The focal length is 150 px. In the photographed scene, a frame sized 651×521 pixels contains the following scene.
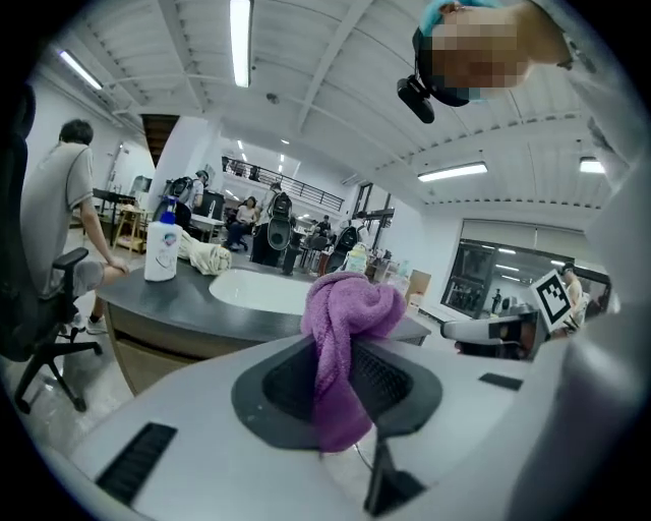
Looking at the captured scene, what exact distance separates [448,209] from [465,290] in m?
2.090

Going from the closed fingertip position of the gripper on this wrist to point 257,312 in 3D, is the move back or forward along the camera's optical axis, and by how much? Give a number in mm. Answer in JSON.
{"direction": "forward", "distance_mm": 173}

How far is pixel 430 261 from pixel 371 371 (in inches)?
173.75

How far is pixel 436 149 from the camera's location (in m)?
1.776

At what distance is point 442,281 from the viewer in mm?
3238

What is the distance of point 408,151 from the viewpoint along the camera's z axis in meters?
2.163

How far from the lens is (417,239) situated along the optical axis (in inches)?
157.65

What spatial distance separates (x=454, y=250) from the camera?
3139mm

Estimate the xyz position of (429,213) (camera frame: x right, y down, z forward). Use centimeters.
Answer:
(284.8, -127.4, 375.5)

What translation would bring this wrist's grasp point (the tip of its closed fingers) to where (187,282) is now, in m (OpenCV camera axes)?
(-0.326, 0.001, 0.166)

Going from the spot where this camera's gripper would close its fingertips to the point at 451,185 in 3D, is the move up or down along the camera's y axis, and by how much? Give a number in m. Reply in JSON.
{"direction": "up", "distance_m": 1.604}

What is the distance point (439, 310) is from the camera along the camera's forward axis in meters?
3.159

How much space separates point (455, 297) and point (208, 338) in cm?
443.0

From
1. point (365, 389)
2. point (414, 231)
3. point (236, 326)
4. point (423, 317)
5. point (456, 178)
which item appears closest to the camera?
point (365, 389)

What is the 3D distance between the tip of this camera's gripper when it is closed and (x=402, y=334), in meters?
0.346

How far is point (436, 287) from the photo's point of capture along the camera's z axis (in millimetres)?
3343

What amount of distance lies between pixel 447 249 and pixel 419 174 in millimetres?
2087

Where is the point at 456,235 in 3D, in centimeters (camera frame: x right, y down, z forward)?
(312.8, -56.4, 309.5)

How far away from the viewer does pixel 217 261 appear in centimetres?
35.6

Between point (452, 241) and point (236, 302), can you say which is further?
point (452, 241)

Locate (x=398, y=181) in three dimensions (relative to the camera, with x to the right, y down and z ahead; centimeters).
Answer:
(168.7, -185.2, 328.1)

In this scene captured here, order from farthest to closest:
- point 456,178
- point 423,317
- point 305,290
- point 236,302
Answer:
point 423,317
point 456,178
point 305,290
point 236,302

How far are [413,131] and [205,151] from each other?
3399 mm

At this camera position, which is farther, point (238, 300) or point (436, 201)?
point (436, 201)

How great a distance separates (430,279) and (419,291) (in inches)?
16.90

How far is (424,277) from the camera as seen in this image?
11.850 feet
